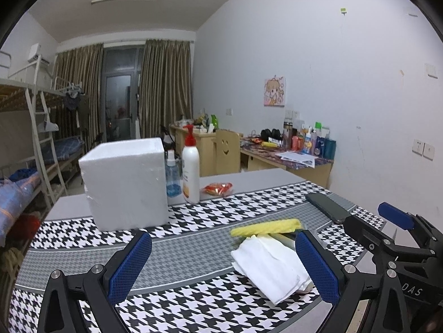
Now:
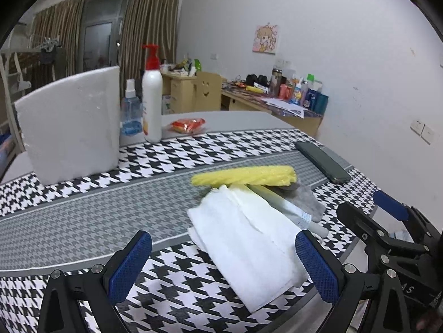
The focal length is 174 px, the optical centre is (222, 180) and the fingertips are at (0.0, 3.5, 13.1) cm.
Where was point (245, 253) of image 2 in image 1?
[269, 273]
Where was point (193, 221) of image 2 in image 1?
[235, 258]
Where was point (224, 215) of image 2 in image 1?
[255, 253]
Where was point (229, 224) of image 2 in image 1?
[258, 258]
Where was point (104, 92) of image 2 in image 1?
[162, 168]
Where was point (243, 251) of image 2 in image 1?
[268, 272]
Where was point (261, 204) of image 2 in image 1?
[278, 245]
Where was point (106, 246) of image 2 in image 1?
[171, 277]
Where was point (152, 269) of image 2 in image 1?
[207, 290]
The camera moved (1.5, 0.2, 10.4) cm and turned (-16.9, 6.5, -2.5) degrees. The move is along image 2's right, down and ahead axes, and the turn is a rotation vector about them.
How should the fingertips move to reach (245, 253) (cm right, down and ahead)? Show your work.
In image 1: (269, 273)
Lens distortion: too large to triangulate
Depth by eye ≈ 12.5 cm
Right of the camera ≈ 1.7 cm
Down from the camera ≈ 5.6 cm
From the fingertips = (right, down, depth) − fingertips = (1.7, 5.6, 12.5) − (0.0, 3.5, 13.1) = (1.7, 2.1, -0.6) cm
Between the fingers? no
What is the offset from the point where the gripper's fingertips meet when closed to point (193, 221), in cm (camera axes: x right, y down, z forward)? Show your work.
In image 1: (235, 258)
Lens distortion: too large to triangulate
Depth by eye ≈ 16.1 cm
Right of the camera = (x − centre x) × depth ÷ focal length = (193 − 222) × 16.1 ÷ 174 = -2.7 cm
Down from the camera = (y − centre y) × depth ÷ focal length = (221 − 180) × 16.1 ÷ 174 = 3.8 cm
From the fingertips = (right, down, depth) − fingertips = (-2.7, 3.8, 16.1) − (0.0, 3.5, 13.1) = (-2.7, 0.3, 3.0) cm
Between the fingers? no
